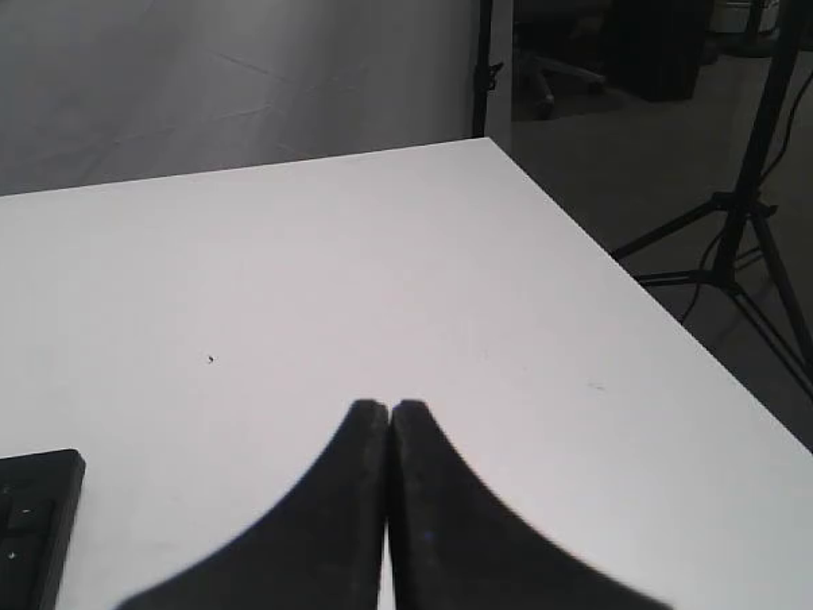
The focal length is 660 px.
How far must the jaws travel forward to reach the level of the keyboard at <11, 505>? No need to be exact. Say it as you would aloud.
sixteen centimetres
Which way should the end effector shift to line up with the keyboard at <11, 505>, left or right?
left
